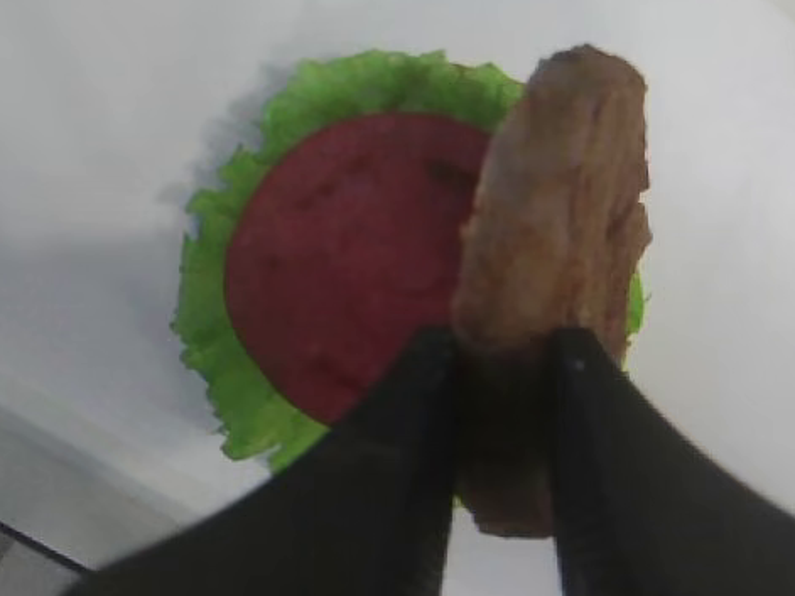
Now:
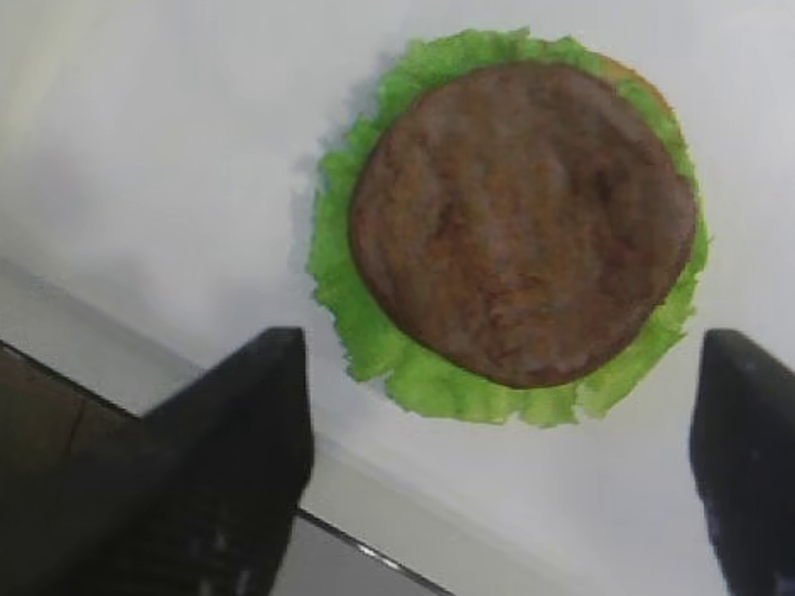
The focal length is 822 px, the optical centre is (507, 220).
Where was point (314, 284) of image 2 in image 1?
[183, 346]
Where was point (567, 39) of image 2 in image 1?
[489, 66]
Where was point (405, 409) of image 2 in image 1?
hidden
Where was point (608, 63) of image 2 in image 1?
hidden
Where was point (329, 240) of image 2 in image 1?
[201, 293]
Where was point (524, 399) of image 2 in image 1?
hidden
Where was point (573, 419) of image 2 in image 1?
hidden
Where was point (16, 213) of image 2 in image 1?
out of view
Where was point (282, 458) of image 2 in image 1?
on the gripper
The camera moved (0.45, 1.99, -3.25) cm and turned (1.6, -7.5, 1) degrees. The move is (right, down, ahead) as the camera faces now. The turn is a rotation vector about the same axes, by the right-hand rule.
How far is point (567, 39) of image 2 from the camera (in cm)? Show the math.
In image 1: (489, 66)
Lens distortion: small
With the camera's turn undone = (489, 66) rotated by (-1.6, 7.5, -1) degrees = (594, 88)
Shift in y = 88 - 39 = 49 px
Pixels from centre = 88 - 220 = -132 px
Depth = (focal length · move down - pixels from centre · move ahead) / shift = (822 · 1.99 - (-132) · (-3.25)) / 49 = (1635.78 - 429) / 49 = 1206.78 / 49 = 24.6 cm
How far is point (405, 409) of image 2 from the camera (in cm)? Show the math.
In image 1: hidden, so can't triangulate
Depth ≈ 25.9 cm
